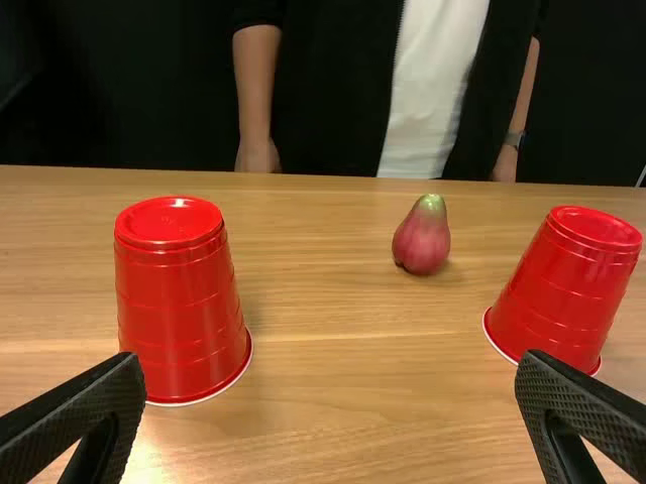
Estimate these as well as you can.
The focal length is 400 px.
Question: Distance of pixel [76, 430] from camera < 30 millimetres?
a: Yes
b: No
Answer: b

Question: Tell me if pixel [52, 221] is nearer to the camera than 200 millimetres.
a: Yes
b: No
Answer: b

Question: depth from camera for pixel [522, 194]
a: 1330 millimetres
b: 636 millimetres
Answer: b

